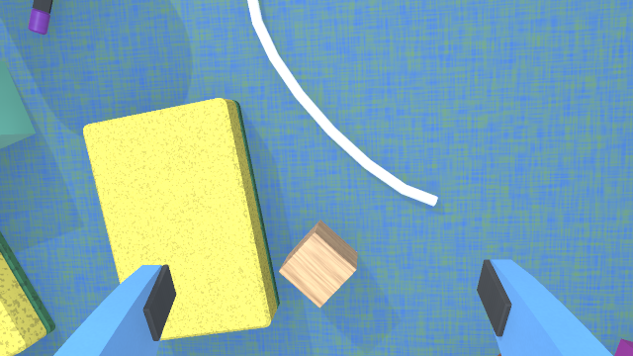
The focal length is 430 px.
<question>For the fingers to point straight at the point at (x=617, y=53), how much horizontal and vertical travel is needed (cm)? Answer in JSON. Use signs: + is right and down.</question>
<answer>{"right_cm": 13.5, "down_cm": -4.8}</answer>
<question>the point at (x=275, y=290) relative to the jaws, all three axes please
(Unit: cm) Answer in JSON. Positive means right and down and forward.</question>
<answer>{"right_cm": -2.5, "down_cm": 6.6, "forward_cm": 5.8}</answer>
<question>what's the side-to-side gap from the fingers to the sponge at pixel (x=188, y=213)
(Unit: cm) Answer in JSON. Use signs: + is right.</question>
<answer>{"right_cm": -6.4}</answer>
